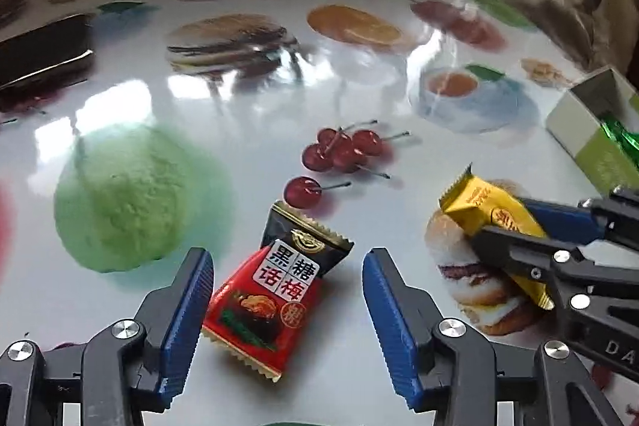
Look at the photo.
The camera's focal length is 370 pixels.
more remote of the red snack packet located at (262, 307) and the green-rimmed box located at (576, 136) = green-rimmed box
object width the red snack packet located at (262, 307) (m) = 0.032
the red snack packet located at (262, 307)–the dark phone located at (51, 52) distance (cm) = 22.6
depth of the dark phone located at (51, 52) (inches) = 8.6
